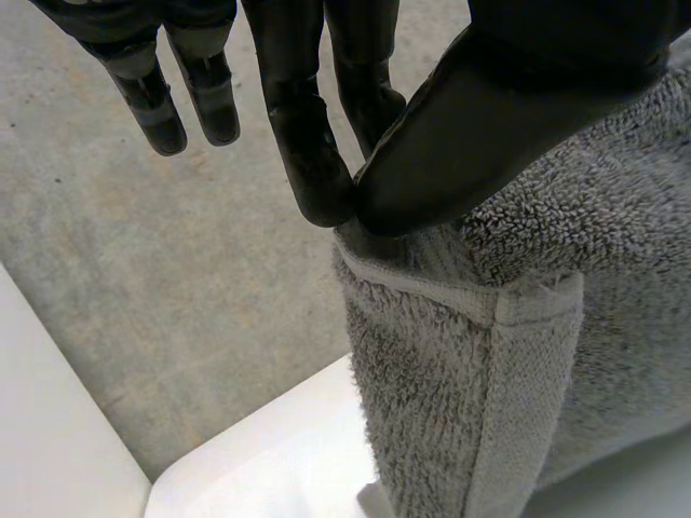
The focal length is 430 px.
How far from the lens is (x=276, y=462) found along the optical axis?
20.33 inches

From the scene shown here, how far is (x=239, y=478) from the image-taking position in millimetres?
519

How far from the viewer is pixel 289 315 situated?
73.3cm

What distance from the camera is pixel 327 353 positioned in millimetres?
755

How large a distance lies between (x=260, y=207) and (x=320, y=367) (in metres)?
0.297

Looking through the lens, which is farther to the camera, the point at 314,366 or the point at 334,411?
the point at 314,366

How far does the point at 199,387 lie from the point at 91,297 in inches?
8.68

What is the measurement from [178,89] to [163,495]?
24.33 inches

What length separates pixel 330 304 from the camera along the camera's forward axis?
0.753m

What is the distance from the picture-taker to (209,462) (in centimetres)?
62.3

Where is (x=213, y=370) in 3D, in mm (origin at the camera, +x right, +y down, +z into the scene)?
(-222, 180, 703)

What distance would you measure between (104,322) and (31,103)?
1.119 ft

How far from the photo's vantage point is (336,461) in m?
0.472

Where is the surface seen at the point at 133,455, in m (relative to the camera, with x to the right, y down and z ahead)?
(-0.342, 0.311, 0.674)

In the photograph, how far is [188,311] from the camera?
687 mm

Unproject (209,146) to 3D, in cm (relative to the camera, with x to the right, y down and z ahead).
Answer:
(-22.1, -18.9, 68.4)

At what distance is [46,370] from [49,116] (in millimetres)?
372

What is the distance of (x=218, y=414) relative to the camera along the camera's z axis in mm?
709

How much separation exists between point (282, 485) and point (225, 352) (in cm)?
28.5
